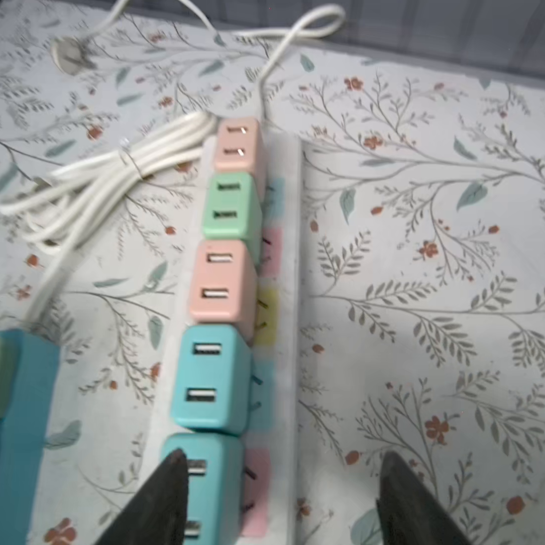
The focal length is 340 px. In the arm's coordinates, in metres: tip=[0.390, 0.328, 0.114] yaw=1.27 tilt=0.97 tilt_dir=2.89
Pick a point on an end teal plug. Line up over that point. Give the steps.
End teal plug: at (216, 503)
Spot straight below the gripper: (292, 471)
Offset right in the image ≈ -0.026 m
Offset up in the image ≈ -0.010 m
Image right, in the arm's axes = (cos(yaw), sin(yaw)) = (cos(1.27), sin(1.27)) = (0.296, 0.955)
Image up, in the arm's axes = (-sin(yaw), cos(yaw)) = (-0.955, 0.296)
Move = offset right × image right + offset up × image up = -0.026 × (0.296, 0.955) + (-0.010) × (-0.955, 0.296) = (0.002, -0.028) m
New position = tip + move = (0.390, 0.328) + (0.002, -0.028) = (0.392, 0.300) m
Length of the move = √(0.002² + (-0.028)²) = 0.028 m
Lined up before moving (within 0.02 m)? 0.028 ≥ 0.02, so no
